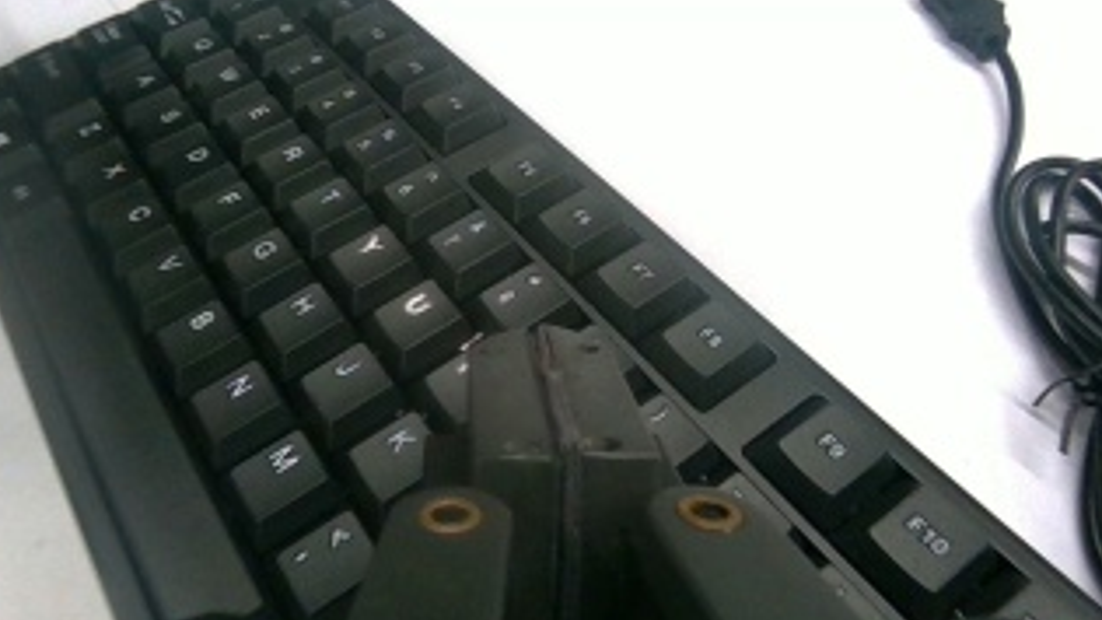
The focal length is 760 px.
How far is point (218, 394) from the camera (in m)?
0.144
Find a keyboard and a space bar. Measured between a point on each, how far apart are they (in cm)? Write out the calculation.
Keyboard: pixel (271, 204), depth ≈ 17.5 cm
Space bar: pixel (194, 576), depth ≈ 12.6 cm
Gap in the image plane ≈ 7.1 cm
Depth gap = 17.5 - 12.6 = 4.9 cm
Distance = √(gap in the image plane² + depth gap²) = √(7.1² + 4.9²) = 8.6 cm
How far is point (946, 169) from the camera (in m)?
0.191
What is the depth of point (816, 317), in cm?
16.9
